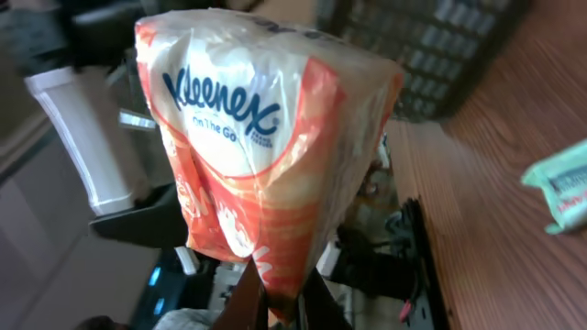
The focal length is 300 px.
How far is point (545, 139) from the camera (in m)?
0.34
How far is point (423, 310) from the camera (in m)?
0.07
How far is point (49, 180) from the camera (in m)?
2.43
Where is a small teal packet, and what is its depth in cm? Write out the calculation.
Position in the image: (557, 174)
Edge pixels: (551, 155), (583, 223)
Size in pixels = √((583 − 551)² + (223 − 155)²) = 75 px
Actual size ≈ 6.9 cm
Depth = focal length × actual size ÷ size in pixels = 300 × 6.9 ÷ 75 = 27.6 cm
